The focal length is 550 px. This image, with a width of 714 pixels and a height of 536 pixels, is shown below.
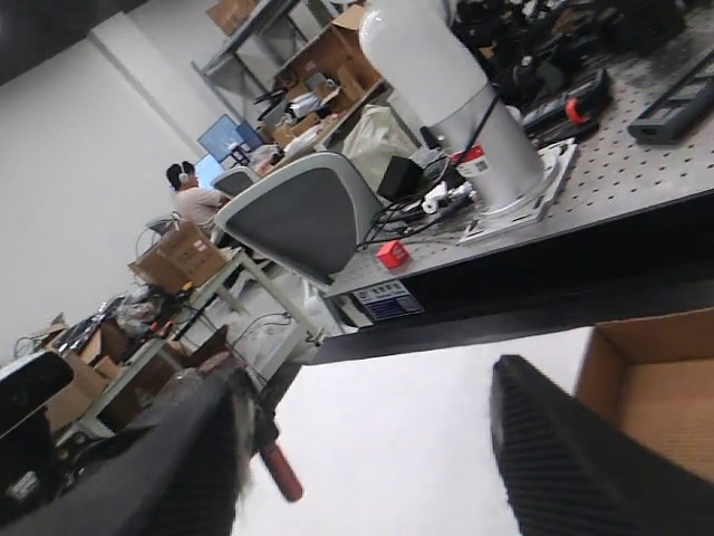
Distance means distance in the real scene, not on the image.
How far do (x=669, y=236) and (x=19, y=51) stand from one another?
414.4 centimetres

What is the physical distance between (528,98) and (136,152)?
3.534 meters

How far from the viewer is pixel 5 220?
11.456ft

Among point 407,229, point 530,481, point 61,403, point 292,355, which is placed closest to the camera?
point 530,481

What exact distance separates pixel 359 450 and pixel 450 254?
0.288 m

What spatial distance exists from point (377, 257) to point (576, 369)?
1.294 ft

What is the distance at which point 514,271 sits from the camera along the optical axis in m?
0.694

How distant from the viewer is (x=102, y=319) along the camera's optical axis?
2382 millimetres

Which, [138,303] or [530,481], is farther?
[138,303]

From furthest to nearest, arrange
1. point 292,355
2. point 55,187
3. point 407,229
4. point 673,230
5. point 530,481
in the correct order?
point 55,187 → point 292,355 → point 407,229 → point 673,230 → point 530,481

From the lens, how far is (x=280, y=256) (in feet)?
5.041

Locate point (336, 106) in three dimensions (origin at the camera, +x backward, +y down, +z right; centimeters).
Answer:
(-379.3, -95.0, -18.8)

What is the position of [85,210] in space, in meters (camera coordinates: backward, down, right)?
(-3.724, -0.227, -1.877)

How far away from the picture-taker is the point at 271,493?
72.8 cm

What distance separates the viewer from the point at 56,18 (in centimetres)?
371.4

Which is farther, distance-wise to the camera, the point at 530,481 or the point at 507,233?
the point at 507,233

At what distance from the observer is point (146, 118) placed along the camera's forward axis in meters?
3.987

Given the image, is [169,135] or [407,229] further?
[169,135]

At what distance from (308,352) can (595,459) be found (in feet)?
9.073

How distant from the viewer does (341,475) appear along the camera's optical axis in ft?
2.165

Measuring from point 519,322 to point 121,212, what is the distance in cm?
367.7

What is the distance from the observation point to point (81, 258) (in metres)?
3.683

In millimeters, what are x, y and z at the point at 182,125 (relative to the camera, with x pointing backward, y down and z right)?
(-4102, -883, -1350)
